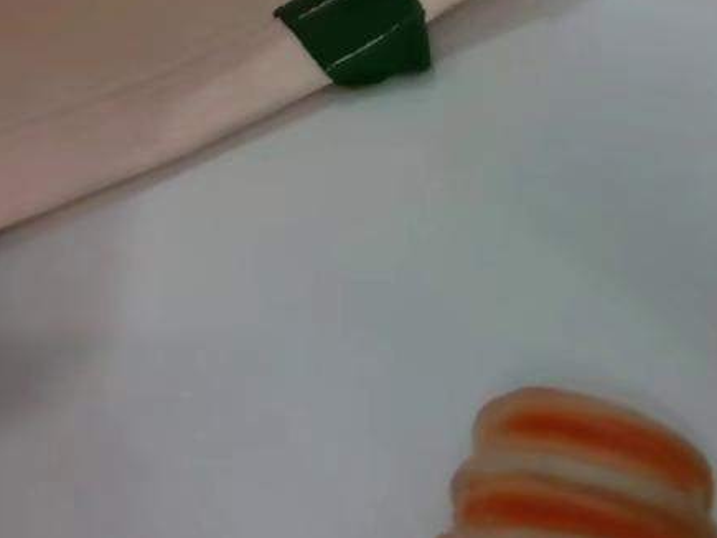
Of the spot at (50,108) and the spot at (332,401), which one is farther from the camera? the spot at (50,108)
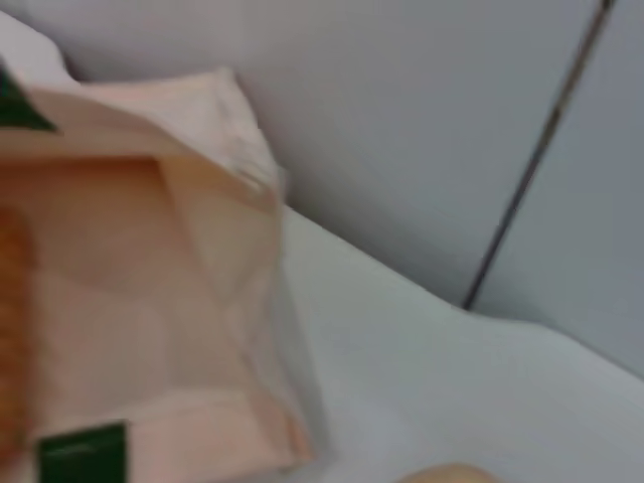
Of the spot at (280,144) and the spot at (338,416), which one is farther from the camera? the spot at (280,144)
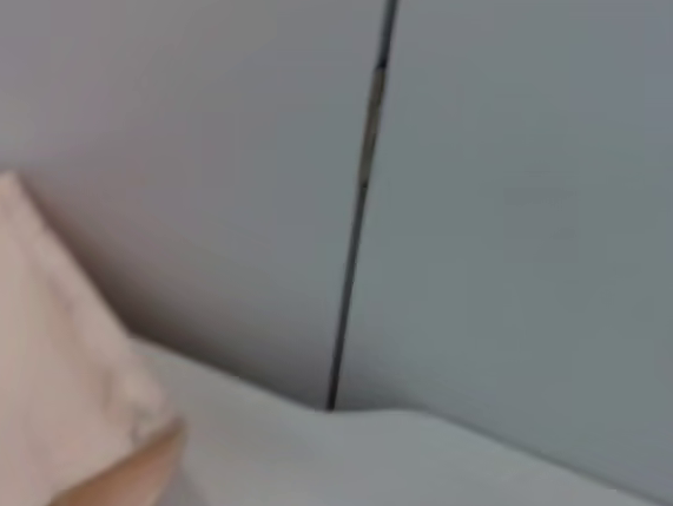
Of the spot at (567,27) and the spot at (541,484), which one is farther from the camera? the spot at (541,484)
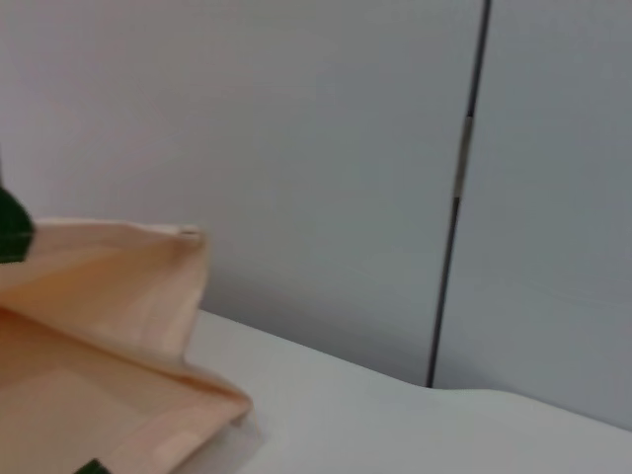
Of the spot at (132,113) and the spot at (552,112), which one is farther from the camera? the spot at (132,113)
